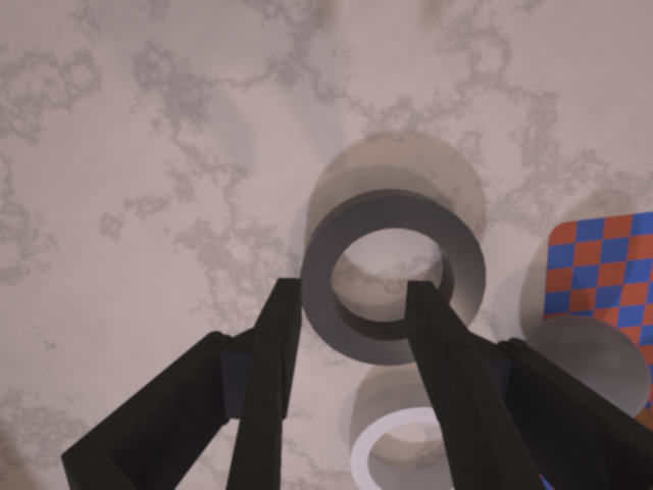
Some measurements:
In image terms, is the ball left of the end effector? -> nope
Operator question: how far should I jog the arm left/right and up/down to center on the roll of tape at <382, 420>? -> 1 in to the right, then 5 in down
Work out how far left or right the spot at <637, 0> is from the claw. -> 6 in to the right
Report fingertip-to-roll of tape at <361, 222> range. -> about 3 in
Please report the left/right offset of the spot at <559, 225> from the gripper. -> 5 in to the right
